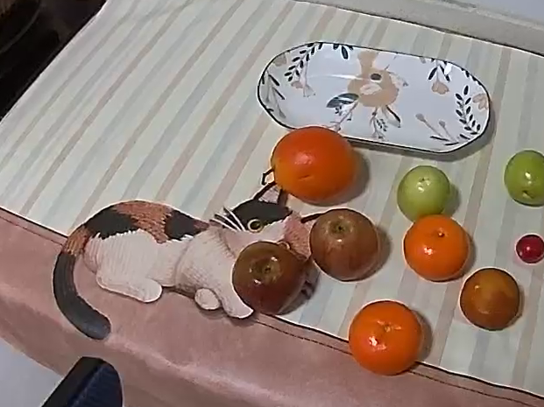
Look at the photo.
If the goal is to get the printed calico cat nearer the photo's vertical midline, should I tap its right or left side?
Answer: Left.
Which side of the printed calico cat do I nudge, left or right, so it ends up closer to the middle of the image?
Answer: Left.
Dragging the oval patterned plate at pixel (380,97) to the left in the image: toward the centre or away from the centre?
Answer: Toward the centre.
